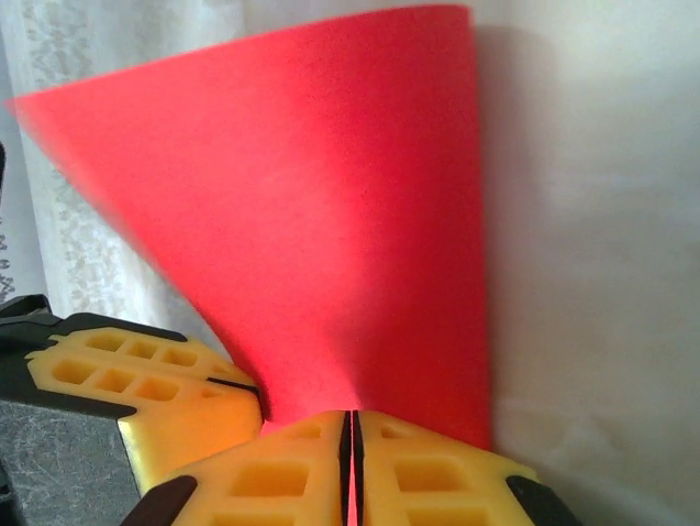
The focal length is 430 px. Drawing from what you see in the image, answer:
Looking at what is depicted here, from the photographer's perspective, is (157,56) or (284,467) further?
(157,56)

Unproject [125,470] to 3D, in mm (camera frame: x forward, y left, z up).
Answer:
(107, 57, -52)

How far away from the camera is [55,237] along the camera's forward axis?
449 mm

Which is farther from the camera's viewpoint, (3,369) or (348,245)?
(3,369)

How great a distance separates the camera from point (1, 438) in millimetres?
103

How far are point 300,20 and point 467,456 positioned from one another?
93mm

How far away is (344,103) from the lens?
0.075 m

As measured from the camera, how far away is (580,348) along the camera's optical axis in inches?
2.37

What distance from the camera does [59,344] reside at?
0.127 m

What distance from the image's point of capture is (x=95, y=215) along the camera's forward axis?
285mm

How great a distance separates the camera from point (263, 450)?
0.071 m

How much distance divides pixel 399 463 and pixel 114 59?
21.5cm

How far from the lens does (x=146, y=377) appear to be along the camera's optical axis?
0.402 feet

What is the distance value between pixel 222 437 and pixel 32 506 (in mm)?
48

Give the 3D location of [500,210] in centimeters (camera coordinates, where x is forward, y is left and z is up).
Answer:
(6.6, -2.3, 0.8)

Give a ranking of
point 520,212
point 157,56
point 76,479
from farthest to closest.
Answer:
1. point 157,56
2. point 76,479
3. point 520,212

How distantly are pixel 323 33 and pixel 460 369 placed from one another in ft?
0.203

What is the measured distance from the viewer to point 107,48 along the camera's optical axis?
0.676 feet

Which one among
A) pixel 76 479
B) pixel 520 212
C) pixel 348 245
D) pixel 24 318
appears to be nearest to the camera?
pixel 520 212

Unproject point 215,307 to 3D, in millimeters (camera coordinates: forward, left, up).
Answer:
(130, 40, -13)

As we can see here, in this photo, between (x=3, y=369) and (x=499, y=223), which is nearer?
(x=499, y=223)

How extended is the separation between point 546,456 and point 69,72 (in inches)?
13.02

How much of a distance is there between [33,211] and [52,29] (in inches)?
15.35
